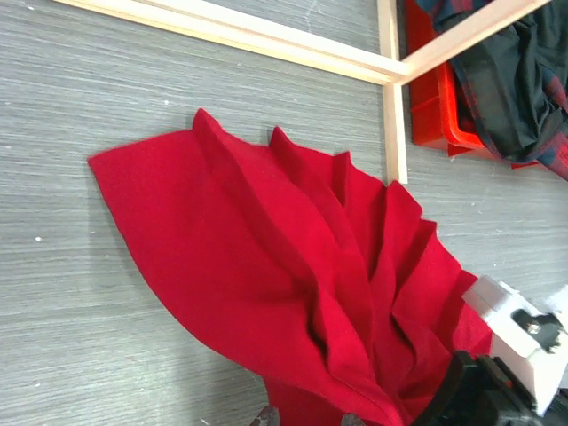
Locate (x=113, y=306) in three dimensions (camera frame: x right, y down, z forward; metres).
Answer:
(-0.146, 0.081, 0.340)

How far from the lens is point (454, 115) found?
0.42 m

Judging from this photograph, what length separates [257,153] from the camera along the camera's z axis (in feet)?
1.20

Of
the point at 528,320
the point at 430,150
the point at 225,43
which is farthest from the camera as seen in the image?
the point at 430,150

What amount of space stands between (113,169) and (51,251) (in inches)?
3.13

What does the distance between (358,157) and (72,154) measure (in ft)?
0.89

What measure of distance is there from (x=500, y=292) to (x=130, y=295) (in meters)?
0.30

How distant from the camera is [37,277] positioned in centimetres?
31.1

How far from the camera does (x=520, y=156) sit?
1.381 feet

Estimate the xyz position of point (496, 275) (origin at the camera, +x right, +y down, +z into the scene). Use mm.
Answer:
(336, 99, 577)

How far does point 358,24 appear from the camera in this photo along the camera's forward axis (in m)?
0.39

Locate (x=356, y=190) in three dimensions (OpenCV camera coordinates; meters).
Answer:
(0.081, -0.025, 0.423)

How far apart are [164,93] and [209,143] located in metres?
0.05

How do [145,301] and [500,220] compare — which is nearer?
[145,301]

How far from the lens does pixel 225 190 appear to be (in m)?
0.34

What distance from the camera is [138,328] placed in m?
0.35

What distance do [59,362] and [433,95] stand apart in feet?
1.48

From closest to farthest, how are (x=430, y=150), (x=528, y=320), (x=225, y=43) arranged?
(x=528, y=320) → (x=225, y=43) → (x=430, y=150)

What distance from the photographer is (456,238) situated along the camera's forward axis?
20.42 inches

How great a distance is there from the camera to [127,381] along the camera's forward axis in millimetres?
357

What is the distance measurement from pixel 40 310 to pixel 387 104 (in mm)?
385

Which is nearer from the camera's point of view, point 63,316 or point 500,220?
point 63,316

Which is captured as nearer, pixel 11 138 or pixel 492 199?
pixel 11 138
